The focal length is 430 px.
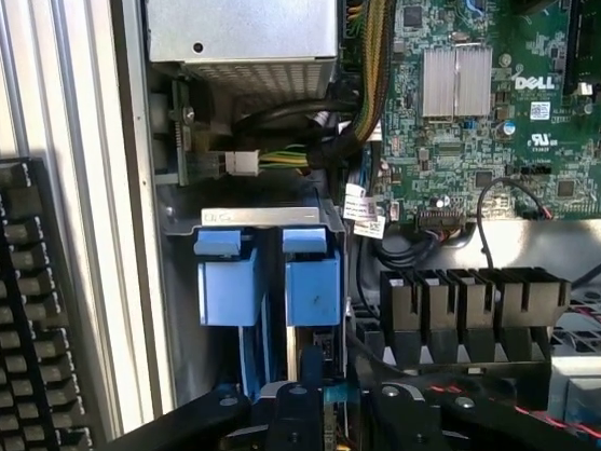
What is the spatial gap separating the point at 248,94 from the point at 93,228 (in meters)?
0.189

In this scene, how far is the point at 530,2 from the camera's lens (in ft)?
0.769

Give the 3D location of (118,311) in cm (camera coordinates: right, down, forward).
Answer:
(-14.7, 6.9, 34.2)

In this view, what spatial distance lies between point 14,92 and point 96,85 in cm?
6.0

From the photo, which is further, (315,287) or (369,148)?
(369,148)

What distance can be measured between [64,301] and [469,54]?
338 mm

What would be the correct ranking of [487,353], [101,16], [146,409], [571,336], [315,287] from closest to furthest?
[315,287]
[487,353]
[571,336]
[101,16]
[146,409]

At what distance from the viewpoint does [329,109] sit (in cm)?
21.2

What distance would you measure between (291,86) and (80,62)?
195mm

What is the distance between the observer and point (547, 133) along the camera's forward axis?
0.287 meters

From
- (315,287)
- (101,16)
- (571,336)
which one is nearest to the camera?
(315,287)

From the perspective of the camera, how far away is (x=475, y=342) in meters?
0.233

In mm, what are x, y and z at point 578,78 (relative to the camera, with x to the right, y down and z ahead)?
(179, -94, 269)

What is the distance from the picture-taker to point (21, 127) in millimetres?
313

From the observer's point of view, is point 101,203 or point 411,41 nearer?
point 411,41

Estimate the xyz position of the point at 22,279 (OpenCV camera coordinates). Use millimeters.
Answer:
(-196, 38, 297)

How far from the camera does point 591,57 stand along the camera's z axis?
26.0 centimetres

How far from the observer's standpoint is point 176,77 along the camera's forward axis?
165mm

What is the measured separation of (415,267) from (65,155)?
273 millimetres

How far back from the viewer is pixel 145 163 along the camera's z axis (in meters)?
0.144

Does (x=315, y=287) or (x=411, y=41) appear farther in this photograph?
(x=411, y=41)

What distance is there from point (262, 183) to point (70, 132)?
0.177 m

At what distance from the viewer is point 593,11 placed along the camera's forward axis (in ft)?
0.844
